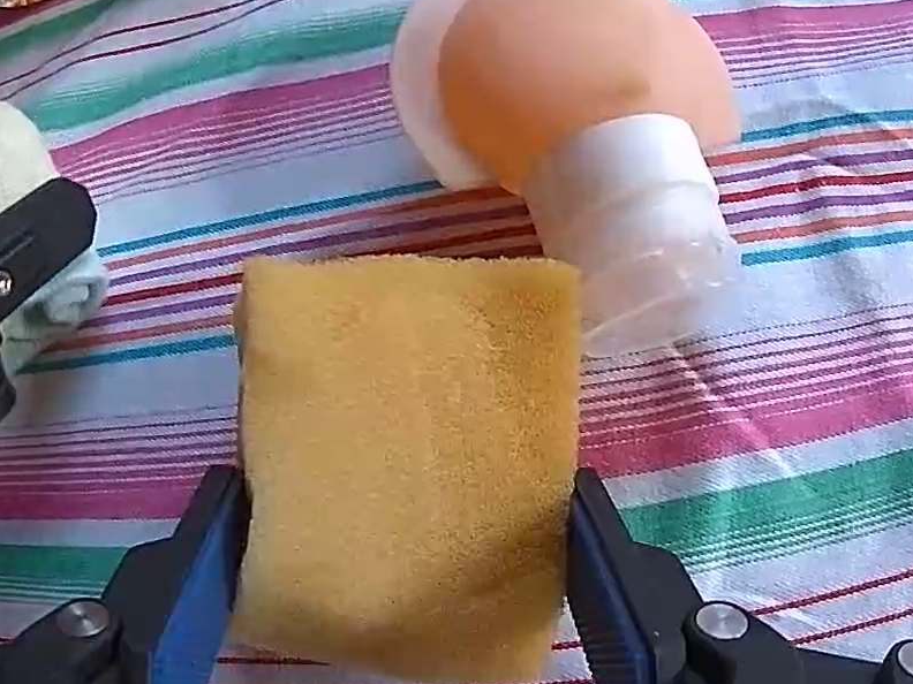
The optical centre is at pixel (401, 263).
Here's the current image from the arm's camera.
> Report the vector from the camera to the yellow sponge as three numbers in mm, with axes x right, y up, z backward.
(1, -16, -110)
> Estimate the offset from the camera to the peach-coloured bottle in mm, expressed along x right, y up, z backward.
(27, 41, -125)
